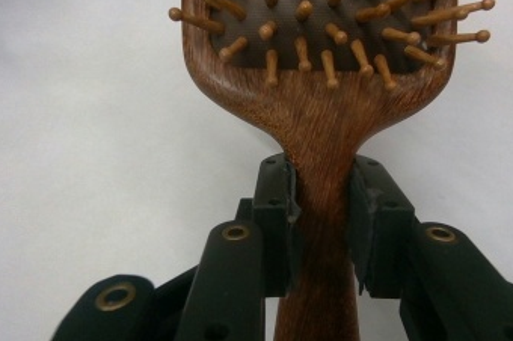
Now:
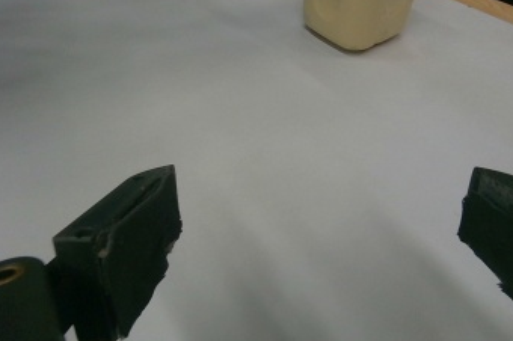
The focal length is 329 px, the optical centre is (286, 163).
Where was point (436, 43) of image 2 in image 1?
out of view
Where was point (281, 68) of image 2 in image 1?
hidden
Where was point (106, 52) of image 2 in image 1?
out of view
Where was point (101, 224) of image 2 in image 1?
on the gripper
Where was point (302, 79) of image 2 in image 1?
hidden
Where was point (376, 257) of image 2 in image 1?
hidden
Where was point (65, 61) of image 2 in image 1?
out of view
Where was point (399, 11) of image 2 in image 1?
out of view
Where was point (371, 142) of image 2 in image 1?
hidden
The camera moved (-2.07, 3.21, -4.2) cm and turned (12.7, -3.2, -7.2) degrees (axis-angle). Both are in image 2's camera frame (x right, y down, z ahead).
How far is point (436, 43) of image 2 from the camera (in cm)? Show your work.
Match in image 1: out of view, so can't triangulate
Depth ≈ 31.8 cm
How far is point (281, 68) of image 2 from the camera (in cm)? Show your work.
Match in image 1: hidden, so can't triangulate
Depth ≈ 28.7 cm
